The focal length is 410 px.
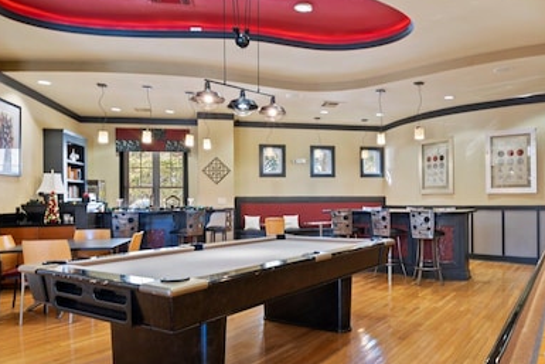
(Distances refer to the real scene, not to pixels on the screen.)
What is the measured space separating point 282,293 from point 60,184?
5.47m

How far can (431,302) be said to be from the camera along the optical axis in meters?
4.69

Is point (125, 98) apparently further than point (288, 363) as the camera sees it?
Yes

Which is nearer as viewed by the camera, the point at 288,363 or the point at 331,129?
the point at 288,363

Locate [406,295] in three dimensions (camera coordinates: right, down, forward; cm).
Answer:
(179, 151, 511)

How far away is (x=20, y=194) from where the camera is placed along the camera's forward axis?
7.29 metres

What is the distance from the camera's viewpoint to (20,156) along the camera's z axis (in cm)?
726

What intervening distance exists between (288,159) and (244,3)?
18.0 ft

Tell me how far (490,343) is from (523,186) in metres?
5.05

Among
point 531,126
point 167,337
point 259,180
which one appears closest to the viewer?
point 167,337

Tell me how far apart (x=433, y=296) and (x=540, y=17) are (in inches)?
139

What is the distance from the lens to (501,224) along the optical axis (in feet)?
24.1

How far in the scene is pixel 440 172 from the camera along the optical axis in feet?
27.7

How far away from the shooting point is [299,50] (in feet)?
19.3

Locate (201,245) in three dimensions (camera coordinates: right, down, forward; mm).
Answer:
(-621, 598, 3896)

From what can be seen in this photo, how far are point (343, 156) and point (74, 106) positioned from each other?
19.2ft

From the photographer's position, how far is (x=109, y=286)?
2310 millimetres

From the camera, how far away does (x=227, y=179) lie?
9.43m

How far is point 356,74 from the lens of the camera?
688 cm

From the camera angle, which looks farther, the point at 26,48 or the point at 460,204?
the point at 460,204

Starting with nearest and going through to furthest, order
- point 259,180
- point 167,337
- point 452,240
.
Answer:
point 167,337, point 452,240, point 259,180

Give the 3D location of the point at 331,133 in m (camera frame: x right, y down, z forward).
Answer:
(1.55, -1.20, 10.32)

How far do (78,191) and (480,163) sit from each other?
27.3ft
